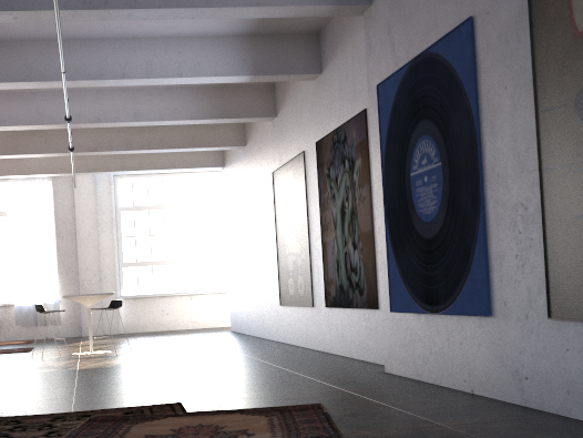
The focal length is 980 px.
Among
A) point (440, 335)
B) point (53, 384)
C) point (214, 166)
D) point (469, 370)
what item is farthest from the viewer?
point (214, 166)

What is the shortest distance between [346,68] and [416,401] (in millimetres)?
5143

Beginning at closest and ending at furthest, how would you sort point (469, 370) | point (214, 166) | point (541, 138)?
point (541, 138), point (469, 370), point (214, 166)

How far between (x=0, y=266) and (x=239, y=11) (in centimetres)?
1479

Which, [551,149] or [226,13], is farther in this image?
[226,13]

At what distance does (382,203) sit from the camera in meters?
9.30

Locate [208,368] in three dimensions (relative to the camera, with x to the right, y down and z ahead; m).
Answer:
(-0.93, 1.69, 11.01)

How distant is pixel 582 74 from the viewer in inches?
221

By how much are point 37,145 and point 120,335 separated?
6180mm

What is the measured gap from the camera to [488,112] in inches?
271

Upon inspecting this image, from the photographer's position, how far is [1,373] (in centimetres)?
1210

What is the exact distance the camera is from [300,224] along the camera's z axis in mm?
13757

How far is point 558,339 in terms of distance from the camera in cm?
600

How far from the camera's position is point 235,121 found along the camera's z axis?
50.0 feet

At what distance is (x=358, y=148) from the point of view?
1081cm

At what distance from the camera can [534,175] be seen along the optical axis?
624 cm

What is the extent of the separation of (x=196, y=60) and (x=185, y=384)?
440cm

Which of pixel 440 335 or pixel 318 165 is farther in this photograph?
pixel 318 165

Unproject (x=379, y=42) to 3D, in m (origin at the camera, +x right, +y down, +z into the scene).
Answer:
(0.80, -1.62, 9.22)

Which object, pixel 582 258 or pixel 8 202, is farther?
pixel 8 202

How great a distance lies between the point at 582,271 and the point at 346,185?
583 cm

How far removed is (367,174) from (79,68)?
3.76 meters

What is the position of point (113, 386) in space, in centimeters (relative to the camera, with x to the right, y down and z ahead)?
(-174, 164, 945)
